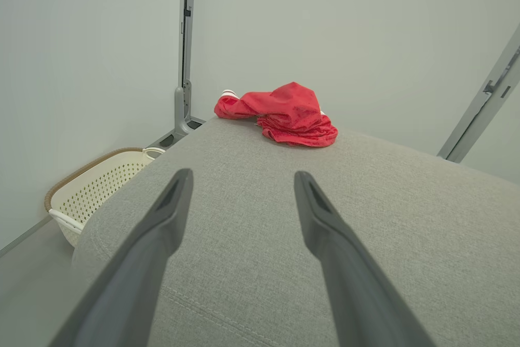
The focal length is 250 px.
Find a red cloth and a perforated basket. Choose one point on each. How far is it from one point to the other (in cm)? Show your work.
Red cloth: pixel (294, 124), depth: about 43.8 cm
Perforated basket: pixel (77, 195), depth: about 63.2 cm
Offset in the image plane: about 52.2 cm
Depth offset = 63.2 - 43.8 = 19.4 cm
Distance = sqrt(offset in the image plane^2 + depth offset^2) = sqrt(52.2^2 + 19.4^2) = 55.7 cm
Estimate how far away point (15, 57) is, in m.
0.431
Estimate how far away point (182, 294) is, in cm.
25.0
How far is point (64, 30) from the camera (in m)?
0.496
